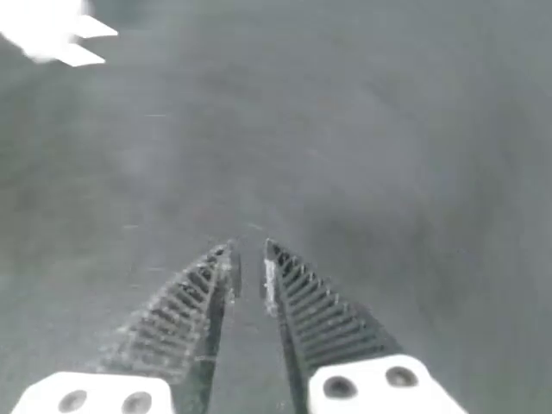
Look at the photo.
Of the spot at pixel <169, 357> and the spot at pixel <149, 153>, the camera is farther from the spot at pixel <149, 153>.
Seen from the camera, the spot at pixel <435, 184> lies at a depth of 7.6 inches.
From the spot at pixel <435, 184> to the spot at pixel <87, 310> it is 6.9 inches.
Looking through the camera, the spot at pixel <341, 226> is about 7.5 inches away.
